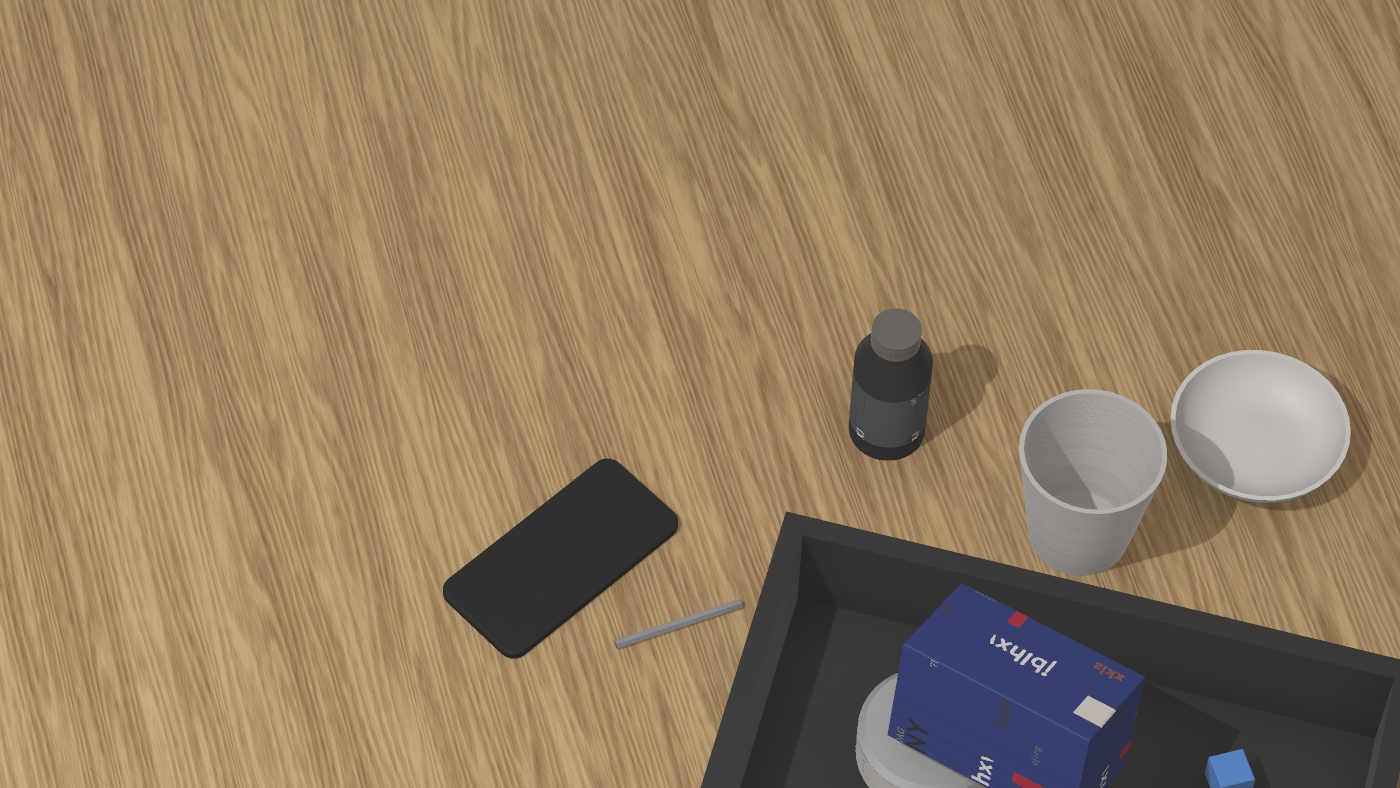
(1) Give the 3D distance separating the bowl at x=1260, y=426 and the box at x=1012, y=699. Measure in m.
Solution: 0.35 m or so.
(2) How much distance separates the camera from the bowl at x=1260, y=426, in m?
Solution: 2.50 m, roughly.
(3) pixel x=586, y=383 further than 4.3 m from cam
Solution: No.
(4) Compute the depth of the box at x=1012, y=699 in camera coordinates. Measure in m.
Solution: Estimated at 2.25 m.
